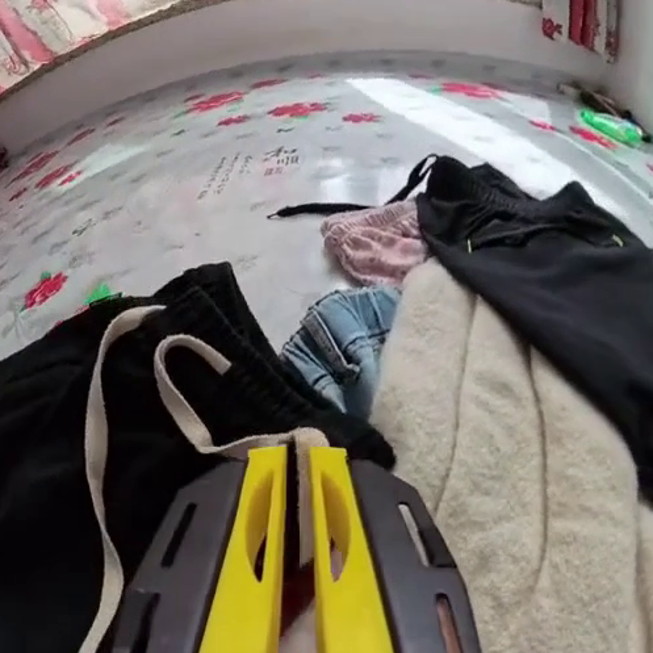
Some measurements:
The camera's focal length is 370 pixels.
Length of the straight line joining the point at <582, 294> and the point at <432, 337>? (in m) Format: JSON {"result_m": 0.130}
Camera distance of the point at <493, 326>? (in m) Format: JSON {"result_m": 0.266}
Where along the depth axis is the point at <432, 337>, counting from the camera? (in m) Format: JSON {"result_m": 0.269}
